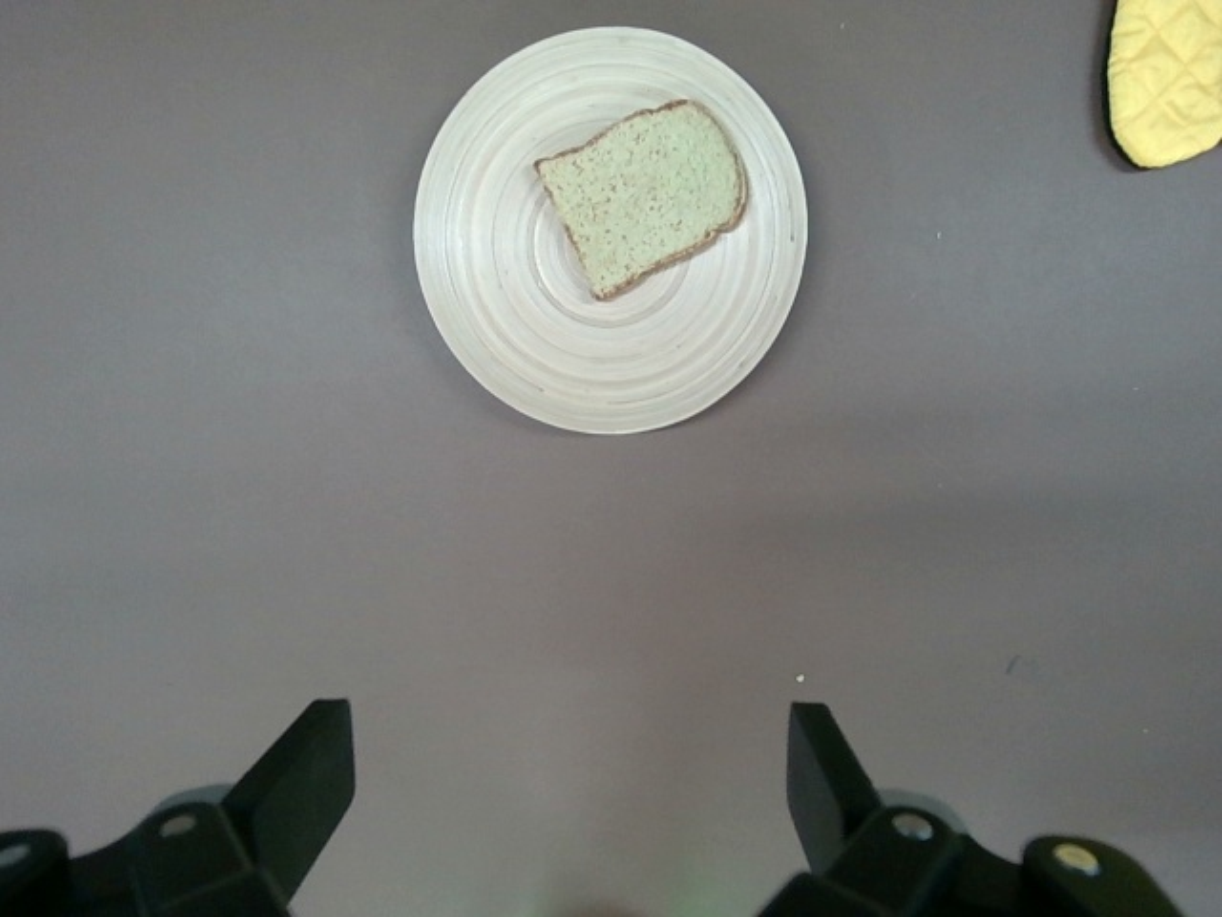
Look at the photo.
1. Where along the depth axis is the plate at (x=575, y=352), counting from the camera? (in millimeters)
610 millimeters
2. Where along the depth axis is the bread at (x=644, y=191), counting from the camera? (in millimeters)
567 millimeters
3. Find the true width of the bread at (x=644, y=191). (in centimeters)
14.1 centimeters
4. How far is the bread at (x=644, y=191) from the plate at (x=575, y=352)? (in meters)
0.136 meters
